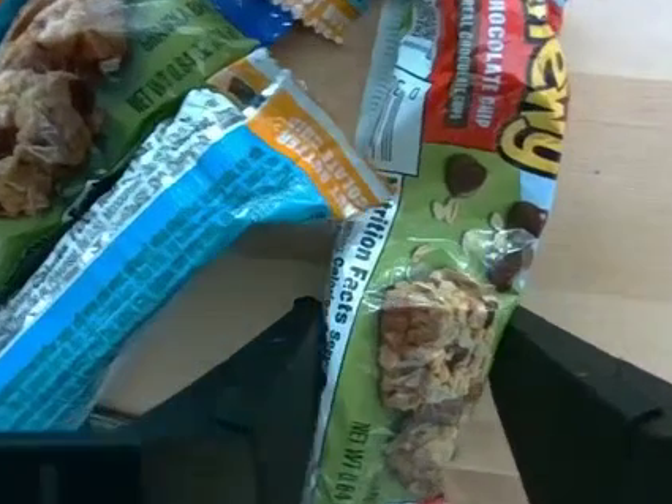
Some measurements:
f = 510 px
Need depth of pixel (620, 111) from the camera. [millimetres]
91 millimetres
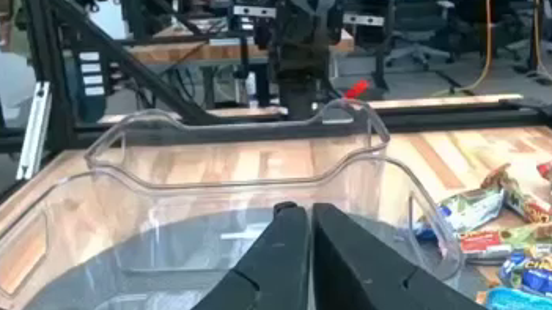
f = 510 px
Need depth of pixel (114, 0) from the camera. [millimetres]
2086 millimetres
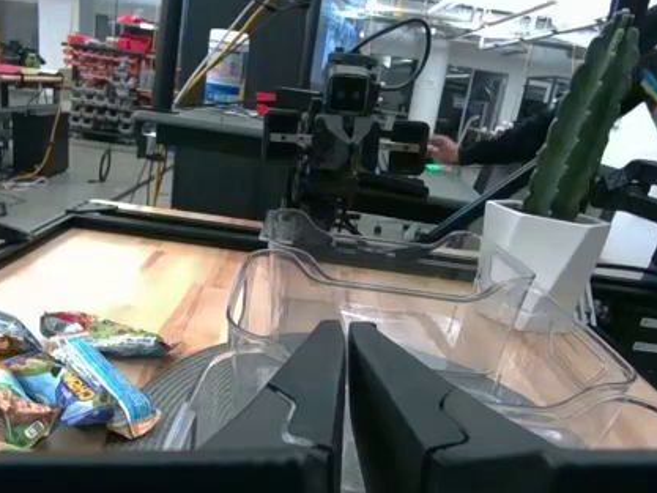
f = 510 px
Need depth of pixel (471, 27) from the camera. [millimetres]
4292 millimetres
